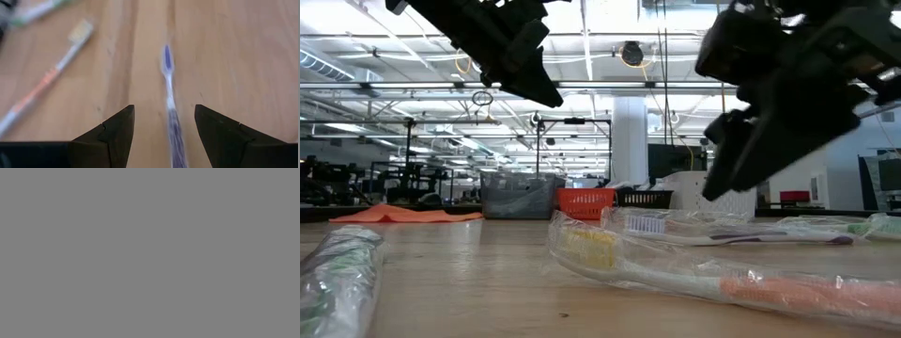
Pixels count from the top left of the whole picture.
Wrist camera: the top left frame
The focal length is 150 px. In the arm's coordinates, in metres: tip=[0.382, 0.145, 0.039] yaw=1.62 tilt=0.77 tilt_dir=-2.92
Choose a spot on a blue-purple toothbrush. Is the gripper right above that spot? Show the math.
Blue-purple toothbrush: pixel (168, 88)
Going straight down, the gripper lands at: (167, 119)
Error right in the picture ≈ 0.003 m
Error up in the picture ≈ 0.031 m
Picture right, in the arm's axes = (cos(yaw), sin(yaw)) = (cos(1.62), sin(1.62)) = (-0.049, 0.999)
Picture up, in the arm's axes = (-sin(yaw), cos(yaw)) = (-0.999, -0.049)
Move = error right × picture right + error up × picture up = 0.003 × (-0.049, 0.999) + 0.031 × (-0.999, -0.049) = (-0.031, 0.001) m
New position = tip + move = (0.382, 0.145) + (-0.031, 0.001) = (0.351, 0.146) m
Length of the move = √((-0.031)² + 0.001²) = 0.031 m
Lined up (within 0.02 m)? 0.031 ≥ 0.02, so no
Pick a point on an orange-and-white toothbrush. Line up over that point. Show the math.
Orange-and-white toothbrush: pixel (44, 81)
Going straight down, the gripper lands at: (167, 119)
Error right in the picture ≈ -0.143 m
Error up in the picture ≈ 0.047 m
Picture right, in the arm's axes = (cos(yaw), sin(yaw)) = (cos(1.62), sin(1.62)) = (-0.049, 0.999)
Picture up, in the arm's axes = (-sin(yaw), cos(yaw)) = (-0.999, -0.049)
Move = error right × picture right + error up × picture up = -0.143 × (-0.049, 0.999) + 0.047 × (-0.999, -0.049) = (-0.040, -0.145) m
New position = tip + move = (0.382, 0.145) + (-0.040, -0.145) = (0.342, 0.000) m
Length of the move = √((-0.040)² + (-0.145)²) = 0.150 m
Lined up to begin with (within 0.02 m)? 0.150 ≥ 0.02, so no
